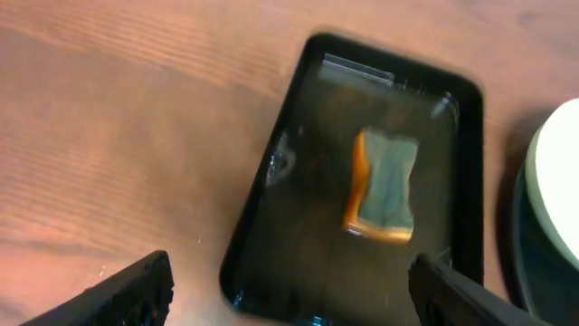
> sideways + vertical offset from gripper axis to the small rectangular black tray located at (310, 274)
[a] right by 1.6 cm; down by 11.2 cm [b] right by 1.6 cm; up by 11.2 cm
a
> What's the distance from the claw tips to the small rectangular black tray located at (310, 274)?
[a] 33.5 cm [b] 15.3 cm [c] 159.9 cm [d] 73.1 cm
b
